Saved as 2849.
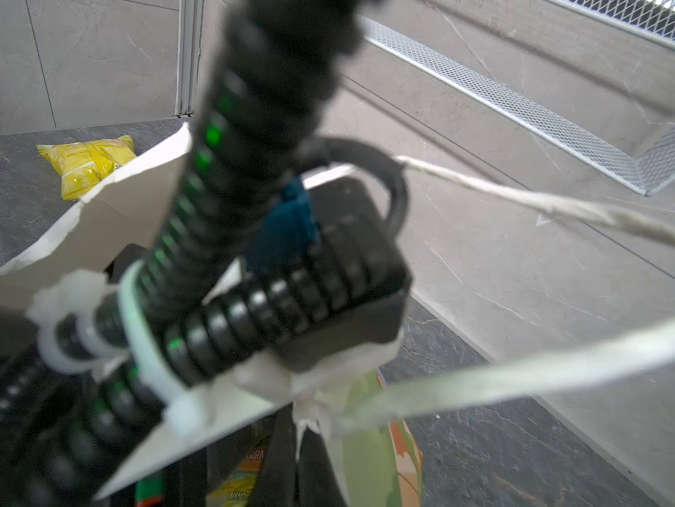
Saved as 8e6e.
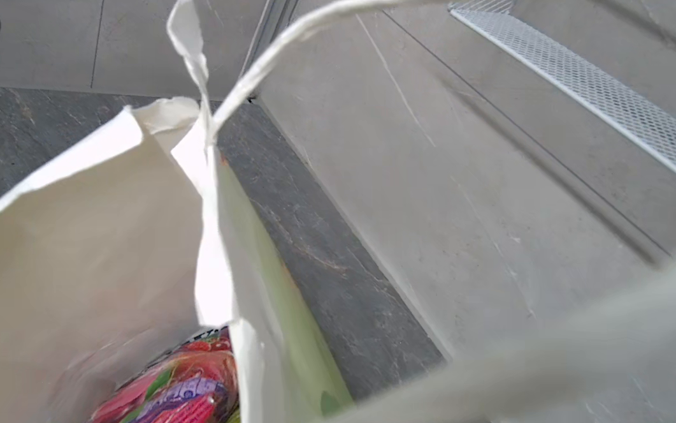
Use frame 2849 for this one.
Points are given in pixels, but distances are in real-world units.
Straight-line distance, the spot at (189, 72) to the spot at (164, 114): 0.114 metres.
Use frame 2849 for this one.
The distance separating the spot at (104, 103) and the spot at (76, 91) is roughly 0.054 metres.
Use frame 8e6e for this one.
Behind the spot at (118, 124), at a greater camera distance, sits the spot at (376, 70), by 0.486 metres.
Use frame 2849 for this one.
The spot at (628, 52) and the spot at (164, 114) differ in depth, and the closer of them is the spot at (628, 52).
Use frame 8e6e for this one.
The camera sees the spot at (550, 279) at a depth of 0.494 metres.
